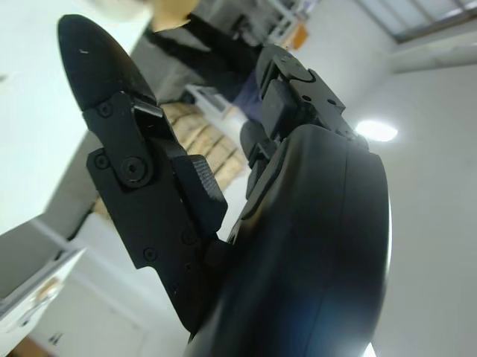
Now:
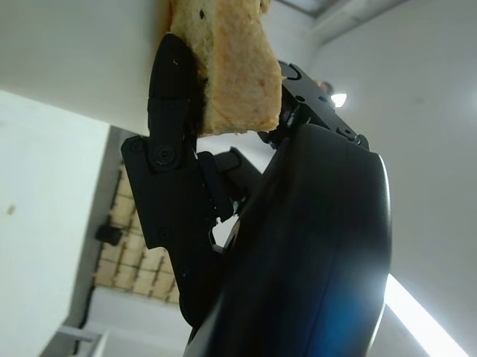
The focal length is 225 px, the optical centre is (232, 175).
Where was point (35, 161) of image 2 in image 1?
[43, 46]
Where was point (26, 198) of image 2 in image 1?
[24, 79]
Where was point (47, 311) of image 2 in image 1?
[19, 200]
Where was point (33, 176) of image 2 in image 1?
[36, 60]
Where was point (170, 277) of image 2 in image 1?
hidden
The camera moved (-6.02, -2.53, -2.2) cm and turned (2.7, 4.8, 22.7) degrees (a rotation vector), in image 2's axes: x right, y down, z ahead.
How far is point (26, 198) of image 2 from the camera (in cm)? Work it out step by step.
Match in image 1: (24, 79)
Lens distortion: too large to triangulate
Estimated depth ~ 31.0 cm
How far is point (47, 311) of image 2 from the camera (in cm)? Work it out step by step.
Match in image 1: (19, 200)
Lens distortion: small
With the camera's turn undone = (19, 200) rotated by (-2.7, -4.8, -22.7) degrees = (9, 306)
Parallax in x = 9 - 47 = -38 px
Pixels from centre = 9 - 232 = -223 px
Depth = (focal length * move right - pixels from centre * move ahead) / parallax = (225 * (-6.02) - (-223) * (-2.2)) / (-38) = (-1354.5 - 490.6) / (-38) = -1845.1 / (-38) = 48.6 cm
